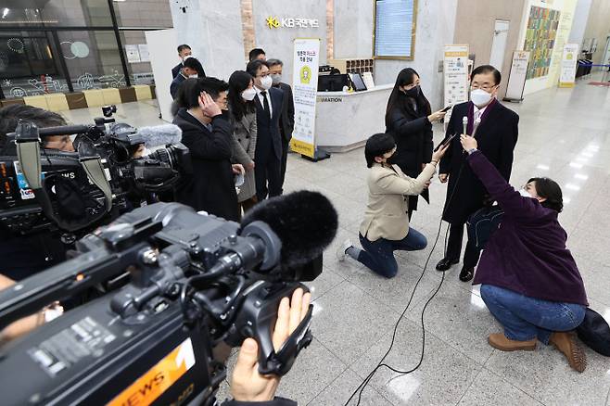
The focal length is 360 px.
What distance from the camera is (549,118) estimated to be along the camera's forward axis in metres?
7.61

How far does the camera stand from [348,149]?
224 inches

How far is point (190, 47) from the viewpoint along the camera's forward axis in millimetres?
5691

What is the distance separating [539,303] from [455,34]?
685cm

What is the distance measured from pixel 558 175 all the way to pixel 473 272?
2.82 m

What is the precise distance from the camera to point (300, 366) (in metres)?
1.96

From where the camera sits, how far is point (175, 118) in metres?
2.28

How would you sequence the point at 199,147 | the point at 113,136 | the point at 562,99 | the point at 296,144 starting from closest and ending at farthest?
the point at 113,136 → the point at 199,147 → the point at 296,144 → the point at 562,99

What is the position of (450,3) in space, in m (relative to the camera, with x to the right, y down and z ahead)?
(2.67, -3.68, 6.61)

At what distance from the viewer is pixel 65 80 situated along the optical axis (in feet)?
34.4

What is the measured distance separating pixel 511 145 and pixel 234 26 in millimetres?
4729

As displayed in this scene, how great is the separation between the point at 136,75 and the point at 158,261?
1309 centimetres

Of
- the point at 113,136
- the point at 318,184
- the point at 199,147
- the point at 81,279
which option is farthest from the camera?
the point at 318,184

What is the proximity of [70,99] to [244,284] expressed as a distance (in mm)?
11597

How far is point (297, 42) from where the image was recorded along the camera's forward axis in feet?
16.1

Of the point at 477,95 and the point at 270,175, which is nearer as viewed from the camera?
the point at 477,95

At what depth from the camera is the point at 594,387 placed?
179cm

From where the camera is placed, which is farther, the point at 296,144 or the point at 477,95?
the point at 296,144

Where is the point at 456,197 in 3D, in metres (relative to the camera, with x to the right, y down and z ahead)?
(1.04, -0.03, 2.46)

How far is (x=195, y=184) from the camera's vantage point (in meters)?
2.29

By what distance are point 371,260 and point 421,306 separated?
0.47 meters

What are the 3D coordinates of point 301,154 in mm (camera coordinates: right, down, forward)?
(-49, -740, 5461)
